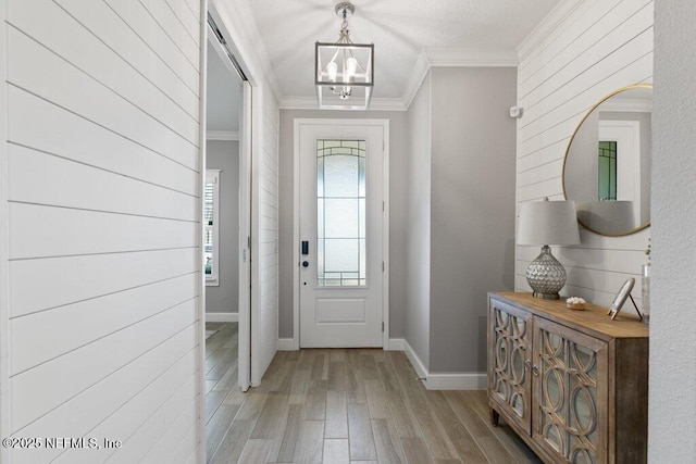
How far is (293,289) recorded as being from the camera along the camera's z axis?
3.92 metres

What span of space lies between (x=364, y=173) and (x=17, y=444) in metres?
3.46

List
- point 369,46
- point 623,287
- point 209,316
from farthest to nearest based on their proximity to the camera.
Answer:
point 209,316 → point 369,46 → point 623,287

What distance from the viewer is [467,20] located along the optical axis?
8.25ft

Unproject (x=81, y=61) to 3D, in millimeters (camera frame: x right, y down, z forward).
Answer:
(-644, -412, 906)

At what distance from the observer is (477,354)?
9.77 ft

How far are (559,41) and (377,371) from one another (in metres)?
2.85

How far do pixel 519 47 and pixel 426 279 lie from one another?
1925mm

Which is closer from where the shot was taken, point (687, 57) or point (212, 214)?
point (687, 57)

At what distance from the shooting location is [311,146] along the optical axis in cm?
392

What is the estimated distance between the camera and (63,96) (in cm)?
85

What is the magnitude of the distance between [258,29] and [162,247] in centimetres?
195

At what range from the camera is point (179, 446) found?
1.52m

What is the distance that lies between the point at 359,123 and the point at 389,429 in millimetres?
2866

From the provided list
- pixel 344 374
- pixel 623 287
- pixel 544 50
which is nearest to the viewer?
pixel 623 287

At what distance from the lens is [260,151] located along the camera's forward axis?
3014 mm

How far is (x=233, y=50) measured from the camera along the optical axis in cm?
234

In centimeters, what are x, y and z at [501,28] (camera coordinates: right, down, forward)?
(107, -142, 262)

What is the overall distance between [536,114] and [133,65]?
8.34 feet

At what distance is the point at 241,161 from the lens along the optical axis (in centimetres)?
290

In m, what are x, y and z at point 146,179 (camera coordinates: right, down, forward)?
(-0.66, -0.17, 1.23)

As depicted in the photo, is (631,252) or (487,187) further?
(487,187)

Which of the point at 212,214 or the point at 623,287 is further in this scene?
the point at 212,214
